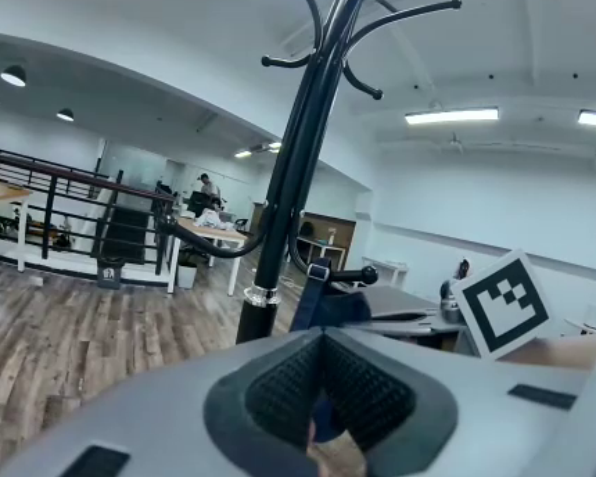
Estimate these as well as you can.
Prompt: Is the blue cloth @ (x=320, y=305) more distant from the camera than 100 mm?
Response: Yep

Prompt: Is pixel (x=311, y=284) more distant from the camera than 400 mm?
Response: Nope

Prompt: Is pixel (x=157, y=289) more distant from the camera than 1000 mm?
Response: Yep

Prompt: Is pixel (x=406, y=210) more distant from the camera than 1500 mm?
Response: Yep

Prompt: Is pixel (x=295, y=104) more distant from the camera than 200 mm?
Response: Yep

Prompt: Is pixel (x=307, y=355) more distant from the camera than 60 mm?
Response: Yep

